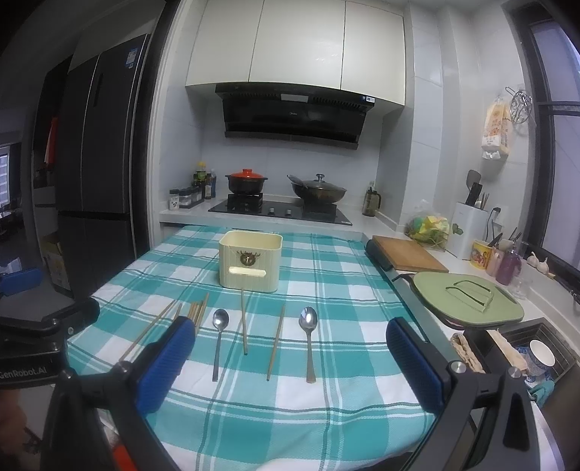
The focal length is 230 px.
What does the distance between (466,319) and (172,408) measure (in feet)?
1.94

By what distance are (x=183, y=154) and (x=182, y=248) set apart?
0.72 m

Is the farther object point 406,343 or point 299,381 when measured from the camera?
point 299,381

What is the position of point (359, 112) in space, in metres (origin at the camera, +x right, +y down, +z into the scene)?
(0.414, -0.742, 1.213)

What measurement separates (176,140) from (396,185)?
1.24m

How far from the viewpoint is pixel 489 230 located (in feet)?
2.51

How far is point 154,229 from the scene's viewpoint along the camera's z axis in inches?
40.31

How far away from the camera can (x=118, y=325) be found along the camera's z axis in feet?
1.21

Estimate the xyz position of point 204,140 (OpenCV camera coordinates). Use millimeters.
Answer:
(-605, -682, 1475)

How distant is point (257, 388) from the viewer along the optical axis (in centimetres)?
30.5

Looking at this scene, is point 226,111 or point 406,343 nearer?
point 406,343

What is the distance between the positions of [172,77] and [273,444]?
139.3 cm

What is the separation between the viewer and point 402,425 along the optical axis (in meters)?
0.23

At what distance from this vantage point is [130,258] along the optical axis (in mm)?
1057

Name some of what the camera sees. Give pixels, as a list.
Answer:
- cup [541, 354]

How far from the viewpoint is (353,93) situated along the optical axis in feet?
3.43

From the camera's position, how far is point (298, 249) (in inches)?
36.00

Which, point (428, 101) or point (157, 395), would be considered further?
point (428, 101)
